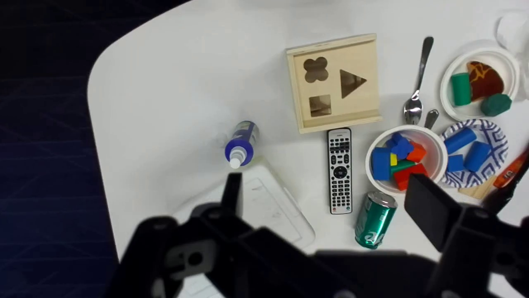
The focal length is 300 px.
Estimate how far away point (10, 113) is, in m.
1.443
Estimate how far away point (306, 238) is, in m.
0.602
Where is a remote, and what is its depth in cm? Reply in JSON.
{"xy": [339, 135], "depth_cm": 63.4}
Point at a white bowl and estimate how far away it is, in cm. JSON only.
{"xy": [418, 133], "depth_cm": 62.6}
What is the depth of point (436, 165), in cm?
62.4
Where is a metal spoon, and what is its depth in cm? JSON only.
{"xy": [432, 115], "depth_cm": 63.7}
